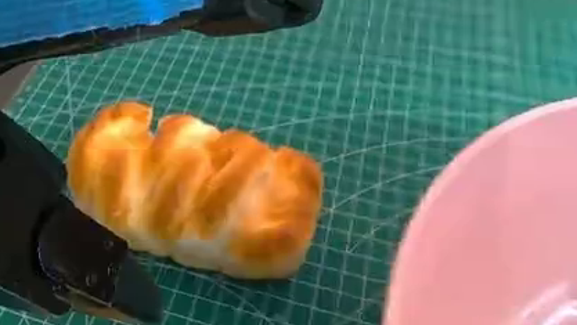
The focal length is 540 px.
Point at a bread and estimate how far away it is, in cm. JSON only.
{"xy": [199, 195], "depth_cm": 21.8}
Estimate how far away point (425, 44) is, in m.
0.324
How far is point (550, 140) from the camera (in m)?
0.170
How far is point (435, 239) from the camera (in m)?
0.156
